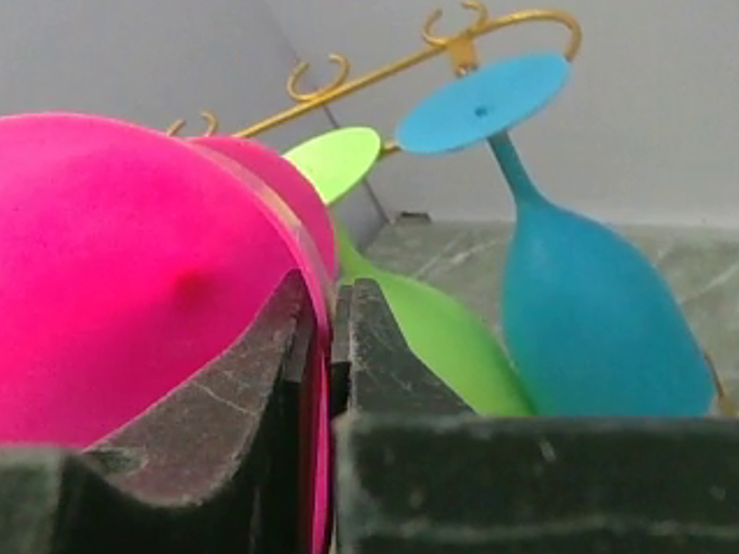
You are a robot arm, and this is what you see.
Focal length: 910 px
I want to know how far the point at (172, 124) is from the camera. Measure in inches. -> 33.5 inches
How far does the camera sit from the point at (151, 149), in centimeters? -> 12.9 centimeters
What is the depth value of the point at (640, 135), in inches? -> 30.0 inches
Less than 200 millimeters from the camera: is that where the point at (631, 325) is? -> no
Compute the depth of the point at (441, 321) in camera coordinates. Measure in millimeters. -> 408 millimeters
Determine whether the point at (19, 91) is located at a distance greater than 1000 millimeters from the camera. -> no
